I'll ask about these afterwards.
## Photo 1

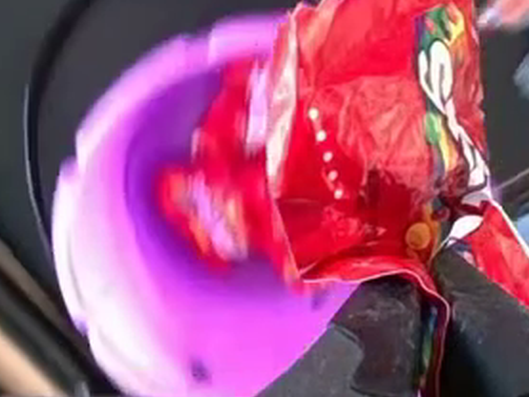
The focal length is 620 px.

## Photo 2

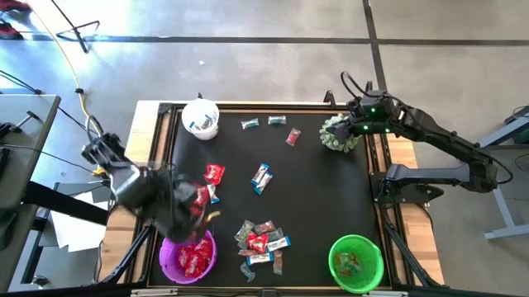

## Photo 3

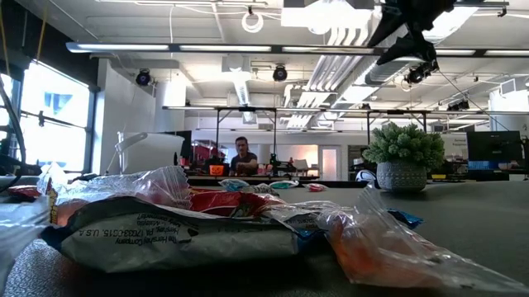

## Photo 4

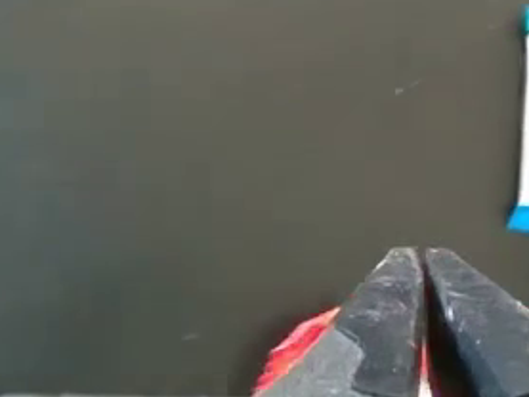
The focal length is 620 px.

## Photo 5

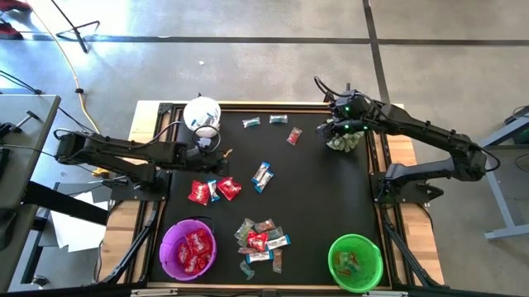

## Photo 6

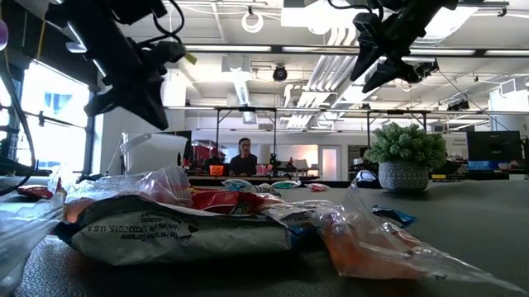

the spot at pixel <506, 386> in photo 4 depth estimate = 5.9 cm
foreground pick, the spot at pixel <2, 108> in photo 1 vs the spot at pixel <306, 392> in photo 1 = the spot at pixel <306, 392> in photo 1
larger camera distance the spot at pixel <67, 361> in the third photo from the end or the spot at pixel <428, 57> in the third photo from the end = the spot at pixel <428, 57> in the third photo from the end
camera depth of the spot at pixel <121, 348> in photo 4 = 18.9 cm
